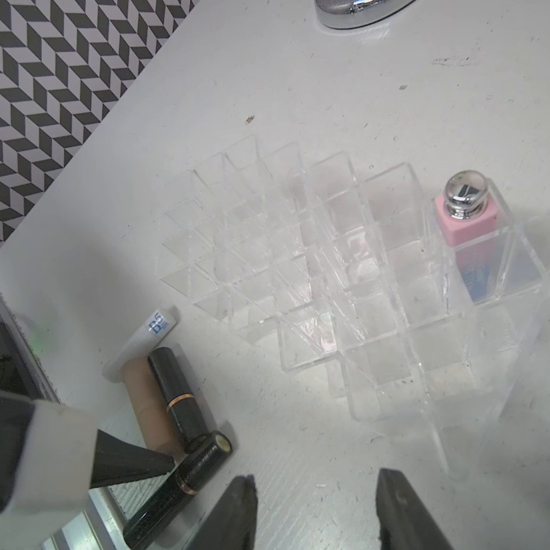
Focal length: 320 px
Query: Vertically, in the gripper's view, how far is the blue-pink lipstick at [472, 233] from the jaws' center line?
(1) up 5.0 centimeters
(2) down 5.0 centimeters
Result: 1
Query: I need the distance between the fingertips and the beige tube at [142, 408].
(1) 17.7 centimeters
(2) 5.1 centimeters
(3) 9.5 centimeters
Result: 1
Query: Quick one: fingertip distance to the white tube at [145, 333]?
(1) 12.4 centimeters
(2) 21.6 centimeters
Result: 2
Query: How should I move, left or right, to get my gripper in line with the blue-pink lipstick at [472, 233]?
(1) right
(2) left
Result: 1
